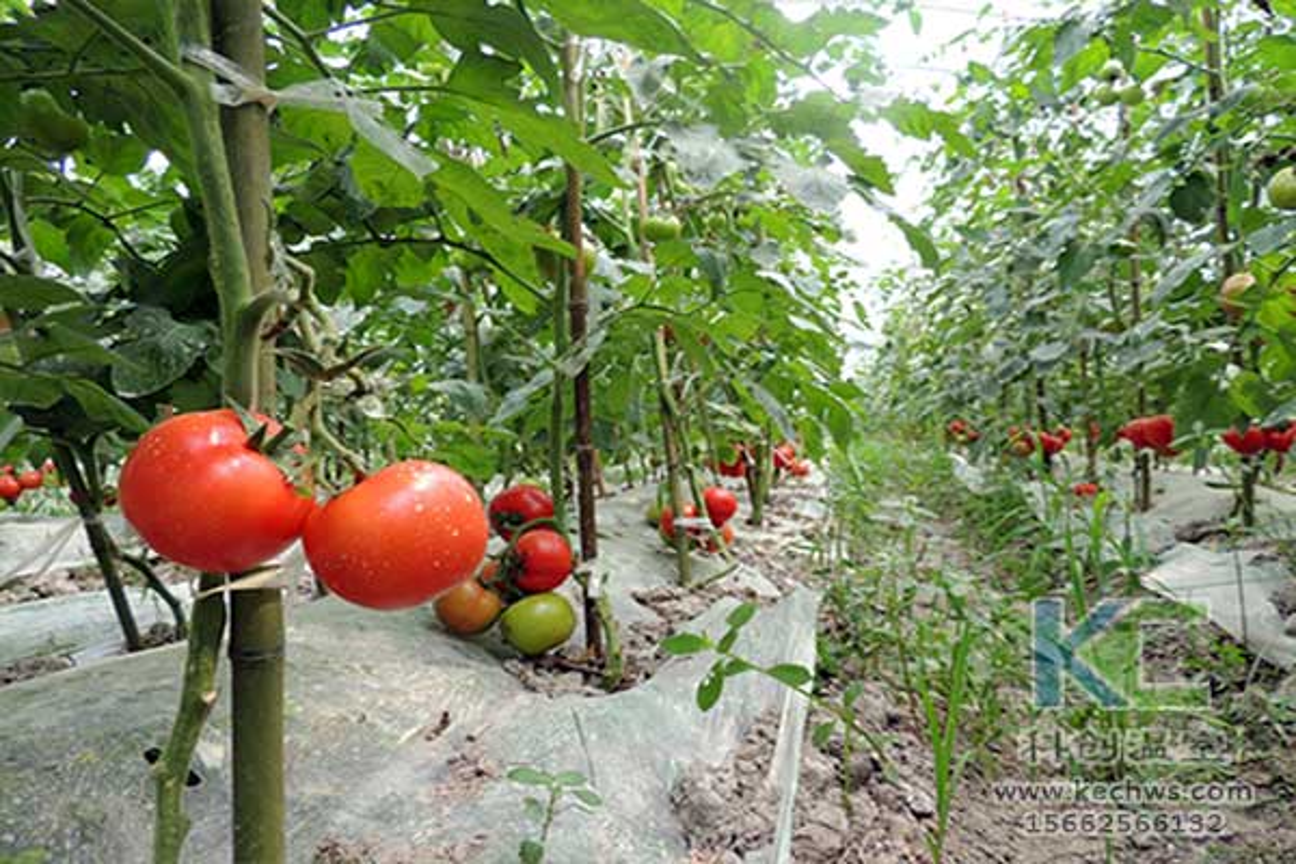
[request] How wide do my fingers need to spread to hold the red ripe tomato near x=210, y=495 (inches)?
[reply] ~2.8 inches
[request] Estimate the actual length of the cluster of tomatoes near x=266, y=515. Give it in inches.
[reply] ~5.9 inches
[request] What depth would a depth sensor at the camera report for the red ripe tomato near x=210, y=495 (inches)?
[reply] ~13.9 inches
